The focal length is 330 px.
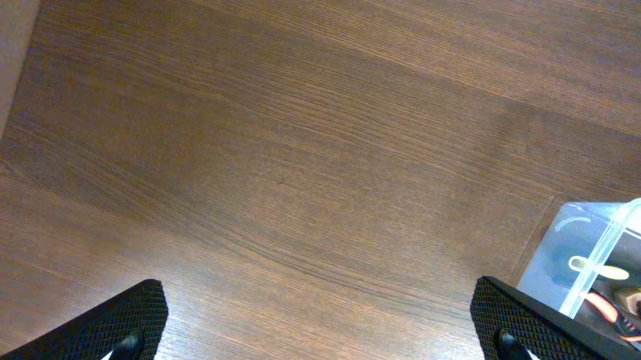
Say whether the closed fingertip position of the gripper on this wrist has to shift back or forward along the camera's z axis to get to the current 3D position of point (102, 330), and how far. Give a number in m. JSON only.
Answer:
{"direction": "back", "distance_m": 0.026}

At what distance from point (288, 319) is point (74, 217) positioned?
30.0 cm

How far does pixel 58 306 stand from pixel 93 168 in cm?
18.3

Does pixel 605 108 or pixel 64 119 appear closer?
pixel 605 108

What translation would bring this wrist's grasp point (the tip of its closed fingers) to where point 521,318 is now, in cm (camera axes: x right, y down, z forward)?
(4.7, -0.2, -2.2)

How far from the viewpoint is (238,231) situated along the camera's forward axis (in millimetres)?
393

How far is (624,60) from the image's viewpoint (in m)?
0.36

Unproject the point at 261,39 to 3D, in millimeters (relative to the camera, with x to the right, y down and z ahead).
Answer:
(-72, -171, 390)

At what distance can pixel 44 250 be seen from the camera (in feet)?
1.35

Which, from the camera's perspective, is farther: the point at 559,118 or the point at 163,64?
the point at 163,64

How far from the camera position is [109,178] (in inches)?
15.93

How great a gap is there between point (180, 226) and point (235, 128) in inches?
5.44

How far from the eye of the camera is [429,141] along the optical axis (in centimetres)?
37.6

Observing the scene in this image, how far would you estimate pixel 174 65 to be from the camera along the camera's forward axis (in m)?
0.40

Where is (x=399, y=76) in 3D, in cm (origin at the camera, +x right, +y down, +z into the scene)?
(9.0, -12.2, 37.8)

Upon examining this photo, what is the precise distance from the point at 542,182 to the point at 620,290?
135mm

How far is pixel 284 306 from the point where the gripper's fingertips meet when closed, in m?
0.32

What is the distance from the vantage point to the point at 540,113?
367 millimetres

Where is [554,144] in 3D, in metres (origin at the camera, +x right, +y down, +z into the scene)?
(0.265, -0.041, 0.366)

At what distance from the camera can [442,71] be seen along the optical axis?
37.5 centimetres

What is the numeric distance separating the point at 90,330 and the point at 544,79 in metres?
0.45

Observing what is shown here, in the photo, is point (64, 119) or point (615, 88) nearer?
point (615, 88)

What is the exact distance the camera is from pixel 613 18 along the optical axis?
0.36m

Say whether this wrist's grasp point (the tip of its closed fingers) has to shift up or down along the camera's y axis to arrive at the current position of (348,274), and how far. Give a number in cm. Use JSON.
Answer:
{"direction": "down", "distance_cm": 7.7}

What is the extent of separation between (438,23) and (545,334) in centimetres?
38.7
